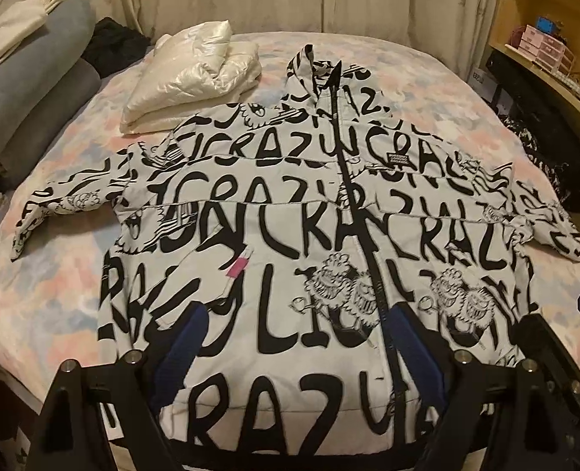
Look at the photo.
Question: I want to know how far the spot at x=377, y=415 is from the camera. No need to be exact. Say it as you would aloud.
Answer: Twenty-two centimetres.

Question: Depth of the spot at x=457, y=176 from the viewer? No need to be exact. Say it as you would aloud.
Answer: Forty-seven centimetres.

Question: What's the range from the camera to the spot at x=432, y=289? No need to be exact. Say it as you would aloud.
Answer: Thirty-one centimetres.

Question: Roughly how far is the spot at x=154, y=234 from the spot at x=457, y=176 in the actual scene? No need to be exact. Say it as you would aloud.
Answer: Fifty-nine centimetres.

